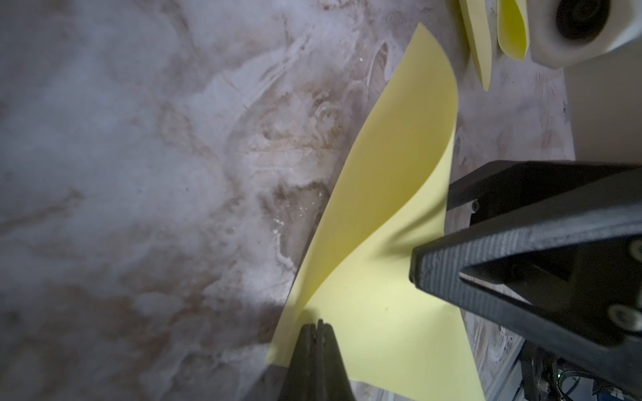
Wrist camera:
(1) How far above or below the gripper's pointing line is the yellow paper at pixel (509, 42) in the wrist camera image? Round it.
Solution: up: 5 inches
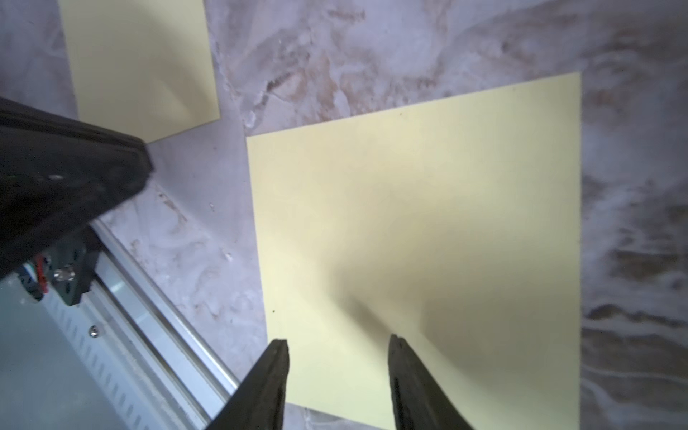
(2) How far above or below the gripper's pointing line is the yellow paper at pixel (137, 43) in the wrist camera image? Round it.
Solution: up: 4 inches
